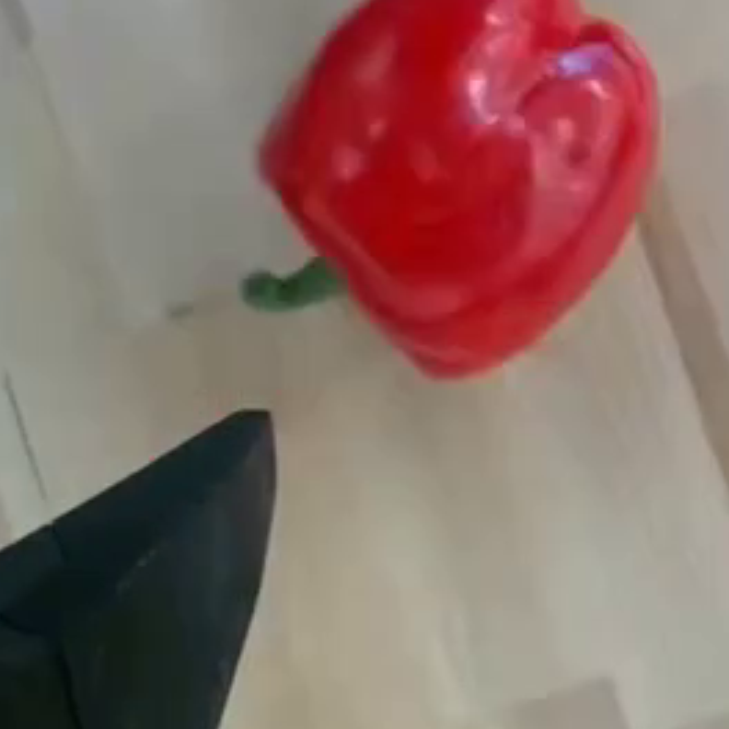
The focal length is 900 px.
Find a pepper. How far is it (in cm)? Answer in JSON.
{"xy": [465, 153], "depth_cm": 16.1}
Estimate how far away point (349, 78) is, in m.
0.162
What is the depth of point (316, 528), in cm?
23.3
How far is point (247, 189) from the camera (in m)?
0.233
